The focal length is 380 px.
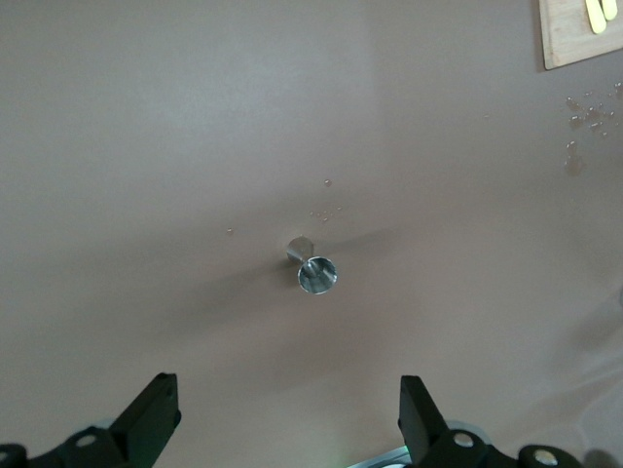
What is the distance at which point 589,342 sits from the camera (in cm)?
75.1

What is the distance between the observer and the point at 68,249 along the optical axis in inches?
19.38

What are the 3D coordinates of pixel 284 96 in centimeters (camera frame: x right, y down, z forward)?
(-4.0, -19.2, 50.8)

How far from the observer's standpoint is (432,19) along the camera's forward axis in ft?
1.733

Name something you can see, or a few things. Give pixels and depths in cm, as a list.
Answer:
- metal jigger (315, 272): 47.4 cm

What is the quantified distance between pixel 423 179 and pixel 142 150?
40.5cm

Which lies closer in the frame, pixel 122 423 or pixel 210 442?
pixel 122 423

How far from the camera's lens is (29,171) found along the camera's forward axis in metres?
0.461

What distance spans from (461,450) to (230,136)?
0.475 meters

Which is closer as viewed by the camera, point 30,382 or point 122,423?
point 122,423

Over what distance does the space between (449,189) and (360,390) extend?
0.370m

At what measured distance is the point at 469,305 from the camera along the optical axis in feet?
2.170

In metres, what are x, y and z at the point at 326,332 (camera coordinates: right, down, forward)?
(0.019, 0.153, 0.609)

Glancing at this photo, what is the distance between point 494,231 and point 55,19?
2.235ft

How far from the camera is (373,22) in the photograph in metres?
0.512

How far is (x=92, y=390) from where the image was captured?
1.787ft

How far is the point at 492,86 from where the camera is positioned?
0.573 metres

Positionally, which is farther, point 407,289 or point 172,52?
point 407,289
